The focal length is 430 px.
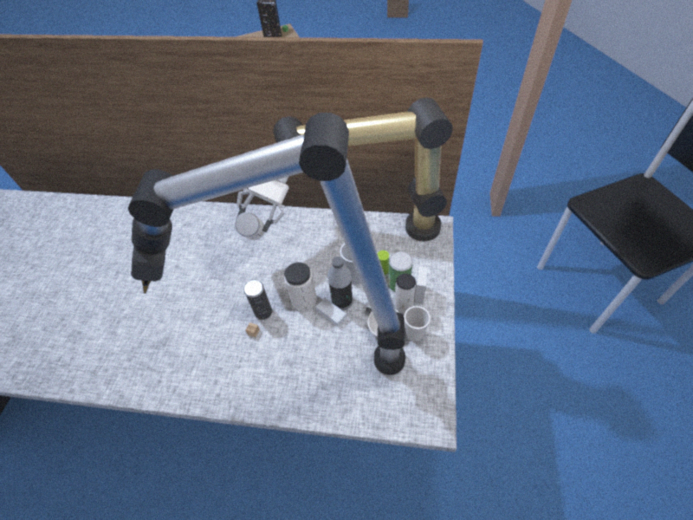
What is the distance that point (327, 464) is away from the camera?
1.68m

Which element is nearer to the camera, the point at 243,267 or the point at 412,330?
the point at 412,330

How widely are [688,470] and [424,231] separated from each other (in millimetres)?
1341

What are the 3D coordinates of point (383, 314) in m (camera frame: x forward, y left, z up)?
(0.920, -0.078, -0.115)

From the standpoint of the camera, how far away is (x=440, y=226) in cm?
139.5

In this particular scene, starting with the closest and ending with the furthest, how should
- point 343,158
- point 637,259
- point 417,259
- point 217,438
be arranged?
point 343,158 < point 417,259 < point 637,259 < point 217,438

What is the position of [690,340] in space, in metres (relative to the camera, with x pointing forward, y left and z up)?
(1.894, -1.499, -0.349)

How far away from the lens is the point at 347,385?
113.2 centimetres

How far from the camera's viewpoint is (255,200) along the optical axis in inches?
69.39

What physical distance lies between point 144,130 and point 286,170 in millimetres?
1174

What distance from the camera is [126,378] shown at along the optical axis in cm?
117.8

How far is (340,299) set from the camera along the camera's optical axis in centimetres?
121.6

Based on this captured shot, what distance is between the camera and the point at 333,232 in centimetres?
144.7

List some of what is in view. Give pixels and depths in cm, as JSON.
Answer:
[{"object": "block", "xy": [331, 312], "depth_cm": 123.5}, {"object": "cup", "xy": [417, 321], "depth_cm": 119.9}, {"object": "can", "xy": [404, 292], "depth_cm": 115.5}]

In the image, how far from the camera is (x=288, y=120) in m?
1.21

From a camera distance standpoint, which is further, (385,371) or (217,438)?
(217,438)

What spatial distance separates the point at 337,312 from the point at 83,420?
134.1 cm

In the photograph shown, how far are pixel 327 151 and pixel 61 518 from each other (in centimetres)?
183.6
